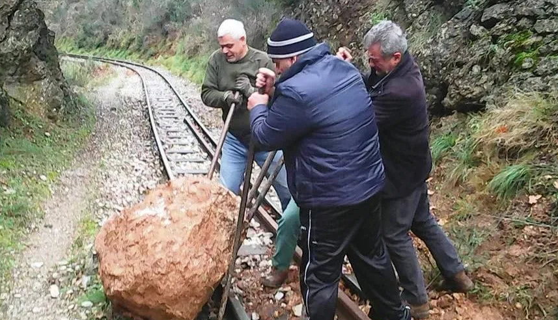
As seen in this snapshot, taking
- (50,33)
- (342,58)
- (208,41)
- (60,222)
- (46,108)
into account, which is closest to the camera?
(342,58)

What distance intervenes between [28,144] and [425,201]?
7218mm

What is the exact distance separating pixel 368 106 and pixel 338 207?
64 centimetres

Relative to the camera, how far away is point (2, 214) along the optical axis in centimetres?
643

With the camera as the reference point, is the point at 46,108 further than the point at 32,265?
Yes

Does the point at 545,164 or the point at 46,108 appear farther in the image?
the point at 46,108

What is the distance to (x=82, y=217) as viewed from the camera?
22.3 feet

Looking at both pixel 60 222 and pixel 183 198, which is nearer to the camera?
pixel 183 198

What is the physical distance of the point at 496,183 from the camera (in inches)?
226

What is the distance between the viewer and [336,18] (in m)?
13.1

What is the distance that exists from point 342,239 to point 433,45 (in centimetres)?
544

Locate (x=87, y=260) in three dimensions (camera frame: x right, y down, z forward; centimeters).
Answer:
(-182, 96, 540)

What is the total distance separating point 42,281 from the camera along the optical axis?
511 centimetres

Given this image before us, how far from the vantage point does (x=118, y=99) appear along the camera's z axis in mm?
16684

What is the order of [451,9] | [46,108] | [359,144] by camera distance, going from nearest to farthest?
[359,144]
[451,9]
[46,108]

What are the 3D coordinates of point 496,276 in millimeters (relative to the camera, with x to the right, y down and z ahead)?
(1823, 974, 4788)

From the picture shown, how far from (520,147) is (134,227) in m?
4.06

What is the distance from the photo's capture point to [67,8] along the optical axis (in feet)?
144

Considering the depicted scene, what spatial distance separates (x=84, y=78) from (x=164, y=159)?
13229 mm

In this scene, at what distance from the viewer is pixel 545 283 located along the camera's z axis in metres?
4.43

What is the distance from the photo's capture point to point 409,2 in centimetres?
1015

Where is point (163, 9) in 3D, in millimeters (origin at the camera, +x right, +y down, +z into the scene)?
(-6921, -9000, 33931)

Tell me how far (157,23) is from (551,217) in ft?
105
